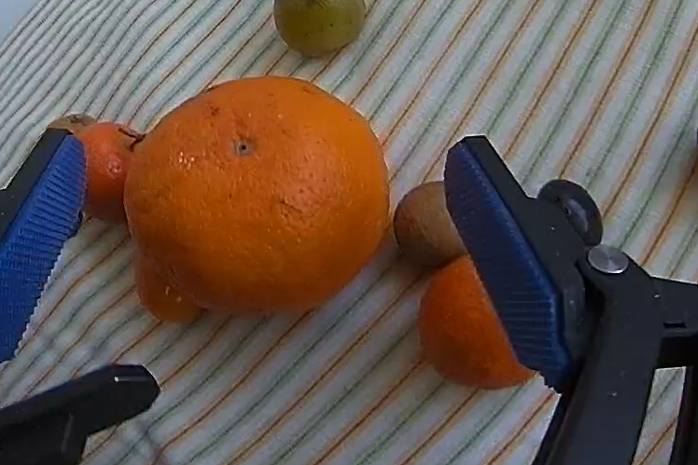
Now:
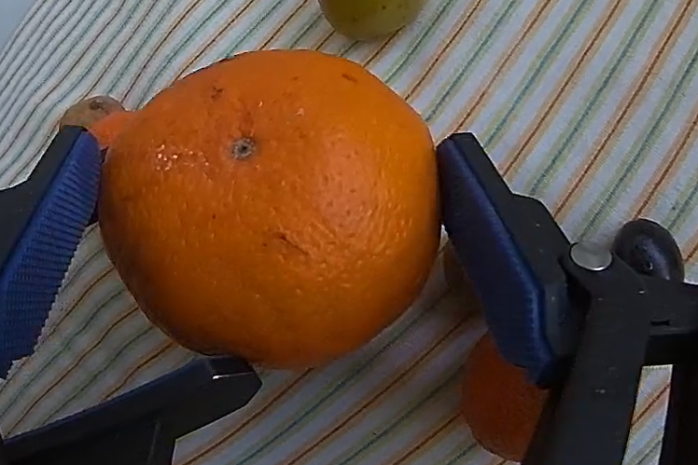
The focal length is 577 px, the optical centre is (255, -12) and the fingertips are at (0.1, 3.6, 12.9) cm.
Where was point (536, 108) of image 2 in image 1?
[462, 102]
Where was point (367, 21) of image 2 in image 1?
[317, 38]
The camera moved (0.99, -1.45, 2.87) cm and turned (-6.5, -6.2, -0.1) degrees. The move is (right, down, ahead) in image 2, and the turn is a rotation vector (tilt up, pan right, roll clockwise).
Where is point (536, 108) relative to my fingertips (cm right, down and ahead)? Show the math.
In image 1: (462, 102)
Lens distortion: large, but it mostly cancels out here
Corrected for the turn = (462, 102) rotated by (6.5, 6.2, 0.1) degrees = (531, 39)
Parallax in y = 39 − 108 = -69 px
Pixels from centre = 39 − (-12) = 51 px
Depth = (focal length × move down − pixels from centre × move ahead) / parallax = (577 × (-1.45) − 51 × 2.87) / (-69) = (-836.65 − 146.37) / (-69) = -983.02 / (-69) = 14.2 cm
Right of the camera ≈ 7.7 cm
Down from the camera ≈ 3.3 cm
Offset = (right, down, depth) − fingertips = (7.7, 3.3, 14.2) − (0.1, 3.6, 12.9) = (7.6, -0.3, 1.3) cm
Is that point where the fingertips would close? no
